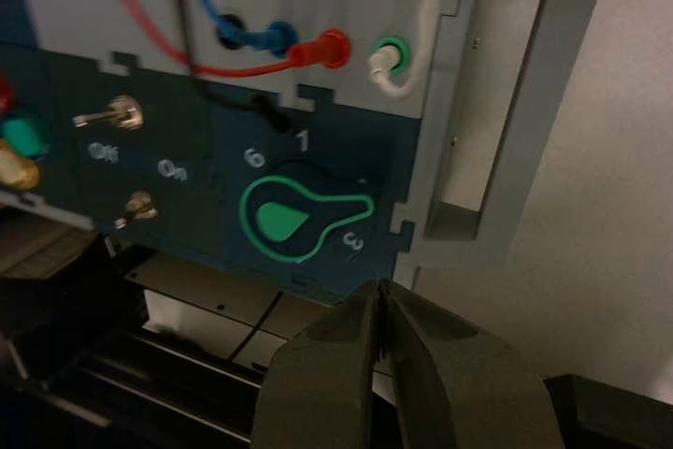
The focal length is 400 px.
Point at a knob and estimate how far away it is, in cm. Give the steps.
Location: (291, 220)
Edges: (241, 197), (359, 236)
Span in the image = sqrt((359 - 241)**2 + (236 - 197)**2) = 124 px
True span ~ 5.7 cm
Depth = focal length * true span / span in the image = 400 * 5.7 / 124 = 18.4 cm
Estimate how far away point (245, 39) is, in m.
0.140
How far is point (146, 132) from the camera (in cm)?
20.5
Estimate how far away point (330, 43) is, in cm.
14.6
